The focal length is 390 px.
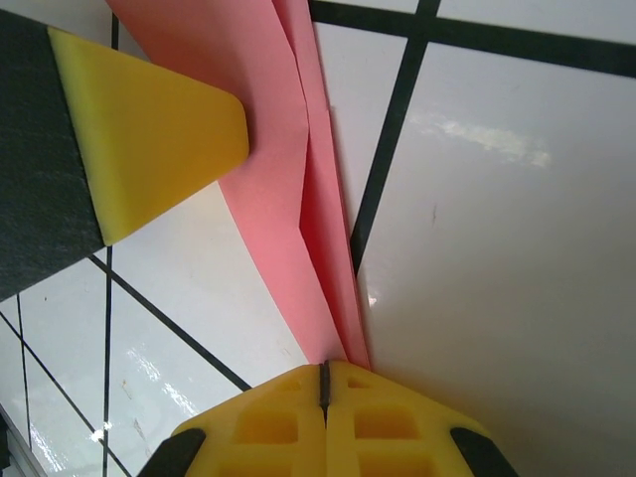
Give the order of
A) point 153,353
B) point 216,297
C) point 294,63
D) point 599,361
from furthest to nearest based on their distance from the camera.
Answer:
point 153,353
point 216,297
point 294,63
point 599,361

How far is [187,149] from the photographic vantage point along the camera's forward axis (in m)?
0.078

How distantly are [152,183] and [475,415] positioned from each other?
7.7 cm

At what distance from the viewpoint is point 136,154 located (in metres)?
0.070

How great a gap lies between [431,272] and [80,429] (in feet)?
0.733

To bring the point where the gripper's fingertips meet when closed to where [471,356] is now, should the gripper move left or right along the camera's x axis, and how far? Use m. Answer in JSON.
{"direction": "right", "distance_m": 0.027}

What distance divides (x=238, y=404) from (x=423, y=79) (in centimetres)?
6.8

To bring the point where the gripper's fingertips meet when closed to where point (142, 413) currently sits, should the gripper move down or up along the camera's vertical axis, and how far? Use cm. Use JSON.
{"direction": "down", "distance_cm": 3.7}

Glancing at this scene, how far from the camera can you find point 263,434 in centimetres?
7.3

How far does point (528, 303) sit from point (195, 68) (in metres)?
0.094

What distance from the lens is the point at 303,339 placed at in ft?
0.320

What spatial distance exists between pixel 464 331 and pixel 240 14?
3.29 inches

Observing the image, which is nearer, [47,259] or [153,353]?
[47,259]

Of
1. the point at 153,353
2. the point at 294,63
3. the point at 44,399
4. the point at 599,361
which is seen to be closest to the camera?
the point at 599,361

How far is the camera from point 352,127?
3.13 inches

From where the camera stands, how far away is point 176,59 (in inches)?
4.11

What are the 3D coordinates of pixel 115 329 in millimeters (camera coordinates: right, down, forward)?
(-84, 36, 162)

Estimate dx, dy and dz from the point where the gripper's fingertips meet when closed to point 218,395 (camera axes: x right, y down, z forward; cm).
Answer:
(-3.4, 1.5, 3.4)

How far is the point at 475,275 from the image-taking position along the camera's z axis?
0.232 feet

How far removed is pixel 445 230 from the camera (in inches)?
2.85

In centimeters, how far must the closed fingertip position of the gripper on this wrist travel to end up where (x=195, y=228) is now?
5.9

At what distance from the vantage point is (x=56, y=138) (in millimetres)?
62

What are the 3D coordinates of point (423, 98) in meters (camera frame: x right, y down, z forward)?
(0.019, -0.026, 0.070)

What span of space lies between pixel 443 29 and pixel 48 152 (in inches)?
2.68

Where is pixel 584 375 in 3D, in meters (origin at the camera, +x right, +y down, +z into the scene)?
(0.044, 0.022, 0.064)

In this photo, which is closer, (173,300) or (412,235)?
(412,235)

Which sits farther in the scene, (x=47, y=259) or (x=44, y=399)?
(x=44, y=399)
